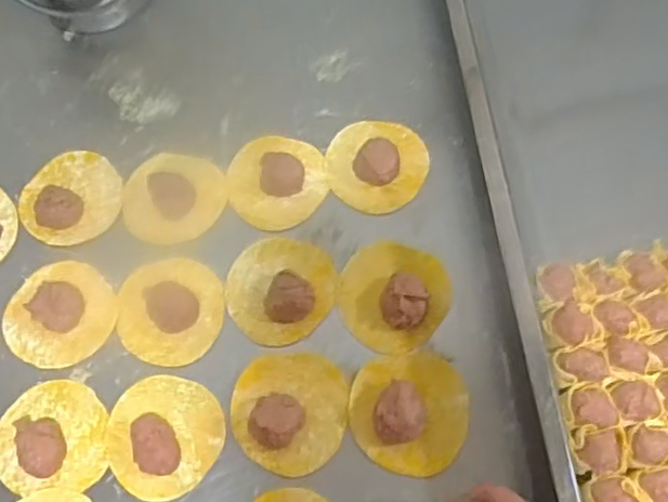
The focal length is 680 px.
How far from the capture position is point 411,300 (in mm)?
481

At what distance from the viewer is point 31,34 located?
618 millimetres

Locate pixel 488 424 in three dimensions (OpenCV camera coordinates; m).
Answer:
(0.105, 0.118, 0.460)

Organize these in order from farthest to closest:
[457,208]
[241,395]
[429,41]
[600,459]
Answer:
[429,41]
[457,208]
[241,395]
[600,459]

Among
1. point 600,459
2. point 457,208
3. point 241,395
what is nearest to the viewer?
point 600,459

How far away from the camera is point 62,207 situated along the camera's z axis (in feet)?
1.70

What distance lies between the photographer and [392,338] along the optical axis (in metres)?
0.49

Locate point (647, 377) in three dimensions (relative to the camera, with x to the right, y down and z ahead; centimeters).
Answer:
(19.9, 8.0, 43.8)

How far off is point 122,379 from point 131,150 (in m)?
0.19

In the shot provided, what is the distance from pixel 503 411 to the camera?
46.5 centimetres

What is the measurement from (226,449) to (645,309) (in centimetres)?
29.7

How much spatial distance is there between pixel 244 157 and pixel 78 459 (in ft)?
0.85

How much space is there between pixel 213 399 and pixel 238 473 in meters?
0.05

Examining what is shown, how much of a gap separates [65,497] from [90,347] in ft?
0.34

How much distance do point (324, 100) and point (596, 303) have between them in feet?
0.88

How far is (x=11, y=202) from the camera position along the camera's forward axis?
0.54 meters

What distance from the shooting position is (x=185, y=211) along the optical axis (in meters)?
0.53

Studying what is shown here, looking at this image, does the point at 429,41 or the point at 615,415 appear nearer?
the point at 615,415

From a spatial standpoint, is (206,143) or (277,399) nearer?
(277,399)

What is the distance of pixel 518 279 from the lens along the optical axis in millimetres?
450

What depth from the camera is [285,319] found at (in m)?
0.48

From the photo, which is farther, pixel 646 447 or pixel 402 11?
pixel 402 11

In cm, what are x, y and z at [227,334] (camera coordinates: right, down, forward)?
(-7.8, 6.1, 48.8)
